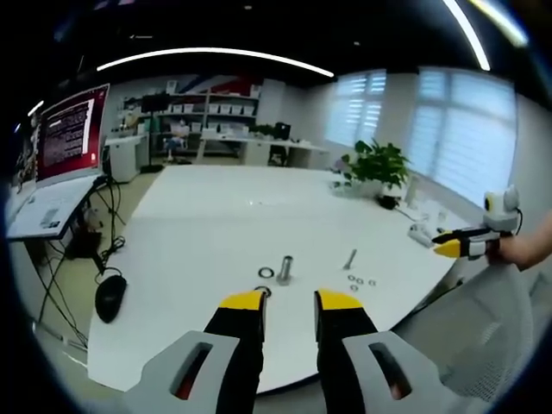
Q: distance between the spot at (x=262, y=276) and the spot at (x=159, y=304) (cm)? Roughly 23.0 centimeters.
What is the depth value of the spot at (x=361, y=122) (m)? Around 3.005 meters.
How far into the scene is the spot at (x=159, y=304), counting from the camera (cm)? About 24.1 centimeters from the camera.
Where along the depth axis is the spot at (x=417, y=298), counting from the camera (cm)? Around 34.6 centimeters.
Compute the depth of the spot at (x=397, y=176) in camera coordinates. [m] Close to 0.945 meters.
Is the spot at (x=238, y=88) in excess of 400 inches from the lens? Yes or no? No
